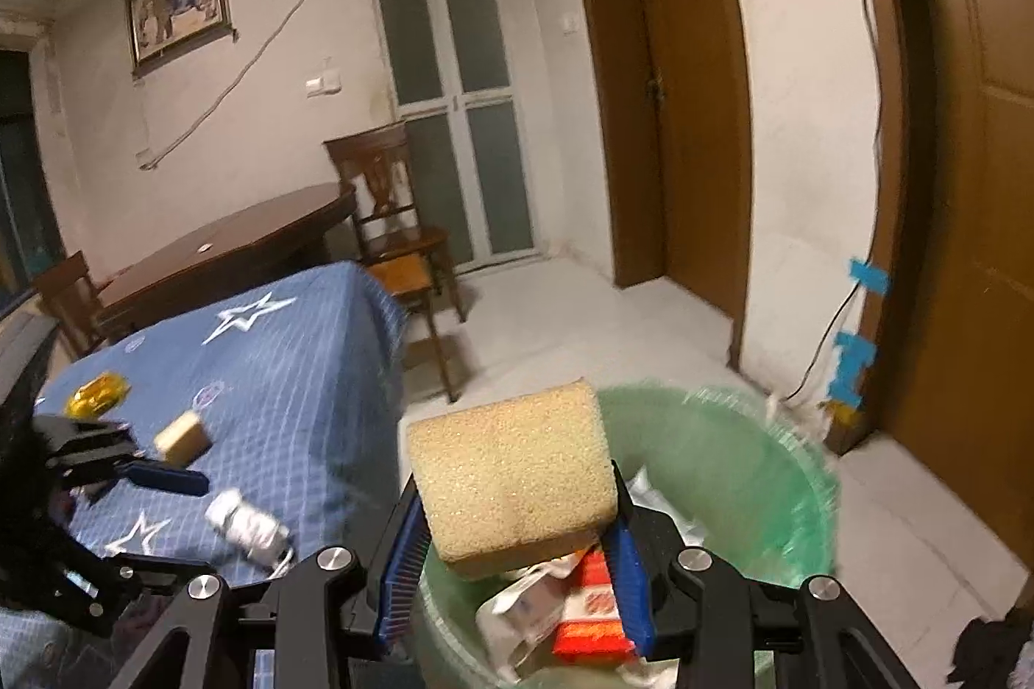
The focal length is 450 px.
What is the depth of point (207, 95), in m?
1.533
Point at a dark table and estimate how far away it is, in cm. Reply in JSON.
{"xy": [221, 253], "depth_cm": 99.5}
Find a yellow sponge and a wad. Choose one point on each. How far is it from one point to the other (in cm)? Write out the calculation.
Yellow sponge: pixel (508, 474), depth ≈ 9.3 cm
Wad: pixel (243, 520), depth ≈ 21.9 cm
Gap in the image plane ≈ 17.4 cm
Depth gap = 21.9 - 9.3 = 12.6 cm
Total distance = √(gap in the image plane² + depth gap²) = √(17.4² + 12.6²) = 21.5 cm
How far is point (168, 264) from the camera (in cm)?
111.1
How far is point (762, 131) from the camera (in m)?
0.922
